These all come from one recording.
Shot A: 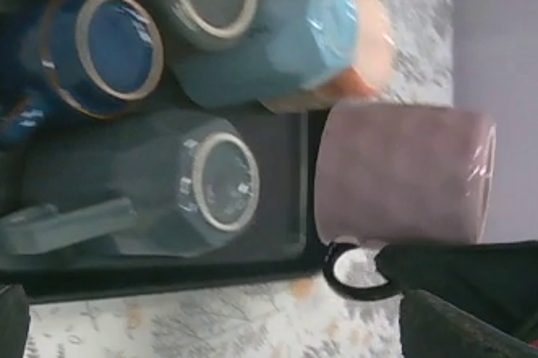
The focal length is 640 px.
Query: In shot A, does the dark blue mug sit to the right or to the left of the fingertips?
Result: Left.
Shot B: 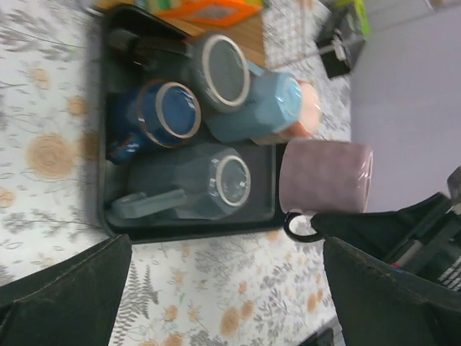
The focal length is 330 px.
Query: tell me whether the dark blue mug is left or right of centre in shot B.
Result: Left.
